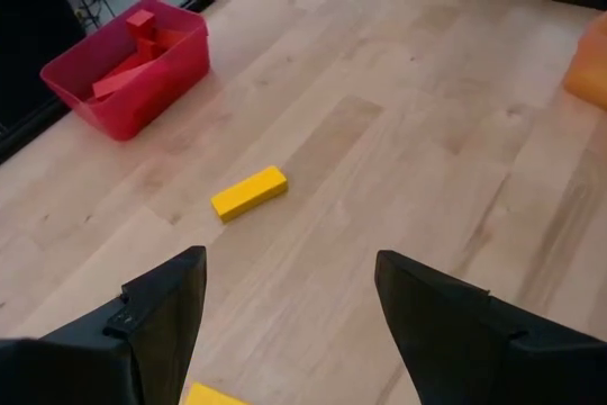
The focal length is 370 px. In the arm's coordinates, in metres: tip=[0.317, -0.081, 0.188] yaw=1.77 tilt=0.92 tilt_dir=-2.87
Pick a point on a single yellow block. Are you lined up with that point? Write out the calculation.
Single yellow block: pixel (248, 192)
Spot straight below the gripper: (299, 370)
Offset right in the picture ~ -0.038 m
Offset up in the picture ~ 0.160 m
Picture right, in the arm's axes = (cos(yaw), sin(yaw)) = (cos(1.77), sin(1.77)) = (-0.198, 0.980)
Picture up, in the arm's axes = (-sin(yaw), cos(yaw)) = (-0.980, -0.198)
Move = offset right * picture right + offset up * picture up = -0.038 * (-0.198, 0.980) + 0.160 * (-0.980, -0.198) = (-0.149, -0.069) m
Target = tip + move = (0.317, -0.081) + (-0.149, -0.069) = (0.168, -0.150) m
Length of the move = sqrt((-0.149)**2 + (-0.069)**2) = 0.164 m
Lined up (within 0.02 m)? 0.164 >= 0.02, so no
